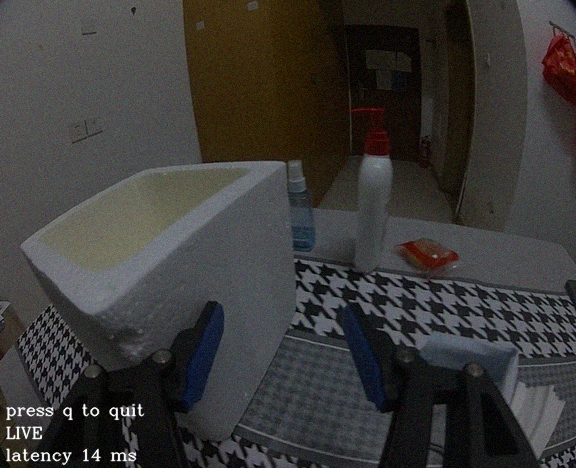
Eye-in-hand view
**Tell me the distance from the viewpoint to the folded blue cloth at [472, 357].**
roughly 0.150 m

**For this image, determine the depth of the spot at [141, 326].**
roughly 0.082 m

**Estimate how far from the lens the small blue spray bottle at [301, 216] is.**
roughly 0.353 m

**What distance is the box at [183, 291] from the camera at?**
roughly 0.105 m

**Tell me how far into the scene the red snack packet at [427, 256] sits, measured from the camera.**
roughly 0.297 m

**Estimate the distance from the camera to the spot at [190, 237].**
roughly 0.107 m

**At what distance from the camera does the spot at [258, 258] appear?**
roughly 0.169 m

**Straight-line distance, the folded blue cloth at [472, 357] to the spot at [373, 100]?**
roughly 3.714 m

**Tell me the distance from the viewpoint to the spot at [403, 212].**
roughly 2.025 m

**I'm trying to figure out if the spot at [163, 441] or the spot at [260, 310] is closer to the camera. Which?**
the spot at [163, 441]

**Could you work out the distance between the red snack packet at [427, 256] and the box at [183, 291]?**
roughly 0.300 m

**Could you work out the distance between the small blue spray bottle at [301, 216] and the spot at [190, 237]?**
roughly 0.254 m

